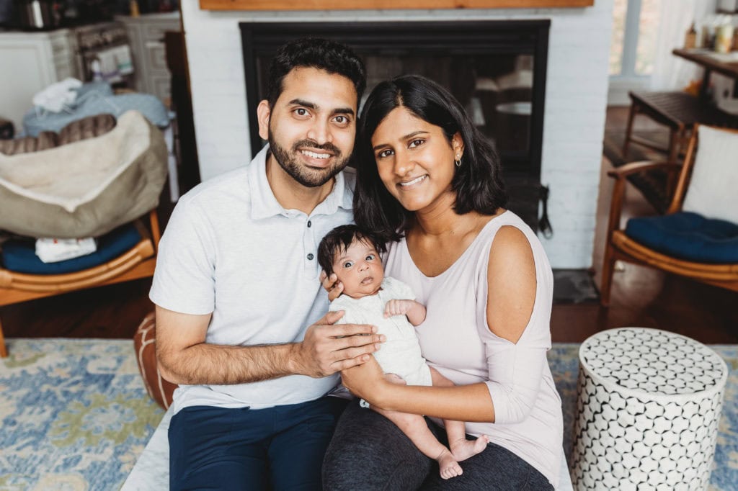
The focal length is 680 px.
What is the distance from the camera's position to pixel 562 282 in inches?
135

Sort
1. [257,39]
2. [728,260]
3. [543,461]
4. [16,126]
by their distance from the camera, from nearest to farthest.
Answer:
1. [543,461]
2. [728,260]
3. [257,39]
4. [16,126]

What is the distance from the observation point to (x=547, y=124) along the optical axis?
332 centimetres

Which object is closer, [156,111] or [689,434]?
[689,434]

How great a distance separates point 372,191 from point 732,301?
91.0 inches

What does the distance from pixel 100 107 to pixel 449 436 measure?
358cm

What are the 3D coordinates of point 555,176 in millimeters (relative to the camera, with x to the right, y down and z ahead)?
(938, -350, 3408)

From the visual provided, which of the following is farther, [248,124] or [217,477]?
[248,124]

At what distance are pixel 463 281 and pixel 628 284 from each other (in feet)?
7.43

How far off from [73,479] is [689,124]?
13.9 feet

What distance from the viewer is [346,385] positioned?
151 cm

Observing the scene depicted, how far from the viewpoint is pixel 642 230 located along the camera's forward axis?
2.95 meters

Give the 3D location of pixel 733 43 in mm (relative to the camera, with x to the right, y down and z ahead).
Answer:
(2970, -1648, 5520)

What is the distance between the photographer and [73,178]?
3107 millimetres

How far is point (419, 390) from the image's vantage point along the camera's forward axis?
4.62ft

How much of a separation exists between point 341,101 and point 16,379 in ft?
6.27

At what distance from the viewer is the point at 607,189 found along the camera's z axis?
16.0 ft

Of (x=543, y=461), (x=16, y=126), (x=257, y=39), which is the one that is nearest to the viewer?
(x=543, y=461)

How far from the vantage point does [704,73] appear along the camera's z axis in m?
5.93

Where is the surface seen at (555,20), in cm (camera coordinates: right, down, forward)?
(86, -104, 314)

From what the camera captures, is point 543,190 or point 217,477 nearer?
point 217,477

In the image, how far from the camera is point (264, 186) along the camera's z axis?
1616 millimetres

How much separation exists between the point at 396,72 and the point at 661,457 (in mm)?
2272
